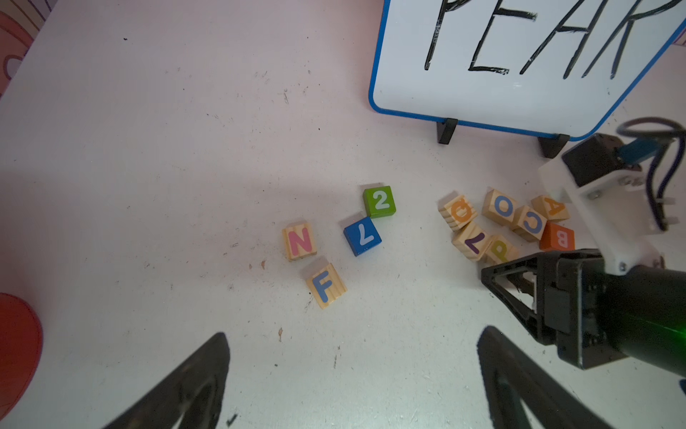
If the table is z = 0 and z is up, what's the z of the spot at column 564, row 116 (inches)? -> 1.7 inches
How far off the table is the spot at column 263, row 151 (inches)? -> 0.0 inches
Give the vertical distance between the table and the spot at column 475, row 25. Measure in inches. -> 3.9 inches
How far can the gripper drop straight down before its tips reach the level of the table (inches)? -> 5.7 inches
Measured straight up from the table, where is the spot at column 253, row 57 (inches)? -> 0.0 inches
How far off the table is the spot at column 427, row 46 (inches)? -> 3.1 inches
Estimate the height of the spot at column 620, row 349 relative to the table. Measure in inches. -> 3.8 inches
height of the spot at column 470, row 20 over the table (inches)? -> 4.0 inches
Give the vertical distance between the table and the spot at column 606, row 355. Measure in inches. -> 3.7 inches
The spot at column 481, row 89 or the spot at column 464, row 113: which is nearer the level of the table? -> The spot at column 464, row 113
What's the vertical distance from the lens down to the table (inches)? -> 9.9 inches
